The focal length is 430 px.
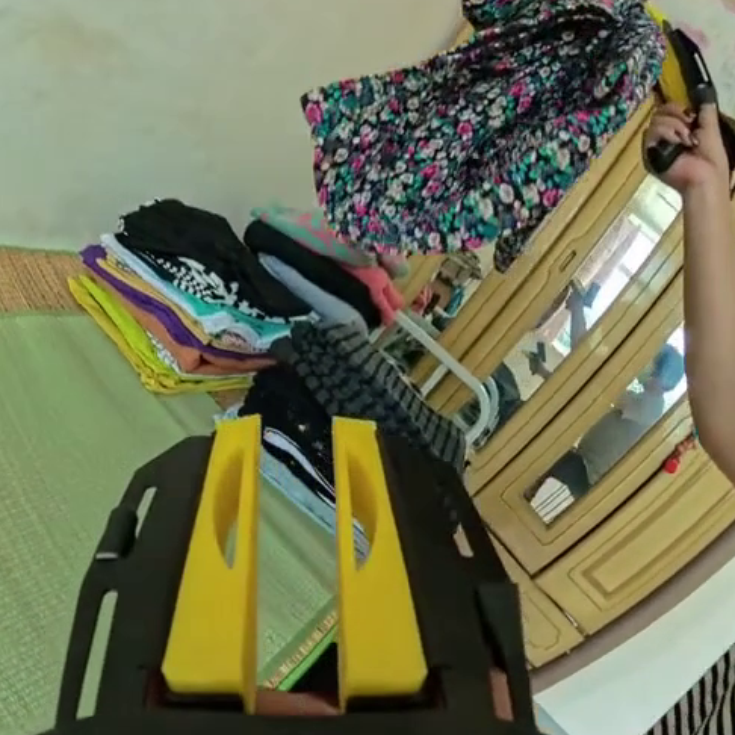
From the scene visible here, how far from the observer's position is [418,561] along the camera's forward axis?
3.09 inches

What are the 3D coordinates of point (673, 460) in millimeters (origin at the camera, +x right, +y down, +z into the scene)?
(902, 226, 1065)

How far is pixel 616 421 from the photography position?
1.171 m

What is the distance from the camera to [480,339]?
129.7 cm

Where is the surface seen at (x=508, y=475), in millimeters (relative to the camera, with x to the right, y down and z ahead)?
(442, 316, 1260)

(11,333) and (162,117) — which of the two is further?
(162,117)

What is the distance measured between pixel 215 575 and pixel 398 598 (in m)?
0.035

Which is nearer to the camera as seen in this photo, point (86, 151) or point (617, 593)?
point (86, 151)

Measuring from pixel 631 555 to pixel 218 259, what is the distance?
136.7 cm

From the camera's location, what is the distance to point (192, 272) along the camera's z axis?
62.5 centimetres

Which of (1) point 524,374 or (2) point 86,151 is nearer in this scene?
(2) point 86,151

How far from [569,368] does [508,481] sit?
38.4 cm

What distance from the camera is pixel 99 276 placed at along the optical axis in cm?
69.0

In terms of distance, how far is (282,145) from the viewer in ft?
3.743

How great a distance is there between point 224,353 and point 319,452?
0.784 feet

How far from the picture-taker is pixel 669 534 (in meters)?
1.071

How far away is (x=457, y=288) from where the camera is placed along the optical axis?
1.335 meters

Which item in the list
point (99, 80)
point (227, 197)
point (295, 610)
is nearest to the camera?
point (295, 610)

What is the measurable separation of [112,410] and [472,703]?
0.629m

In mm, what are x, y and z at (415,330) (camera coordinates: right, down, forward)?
(138, -108, 1246)

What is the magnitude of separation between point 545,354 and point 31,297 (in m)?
1.314

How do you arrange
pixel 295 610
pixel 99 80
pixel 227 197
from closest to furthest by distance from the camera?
pixel 295 610 → pixel 99 80 → pixel 227 197

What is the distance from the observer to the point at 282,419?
2.119 ft
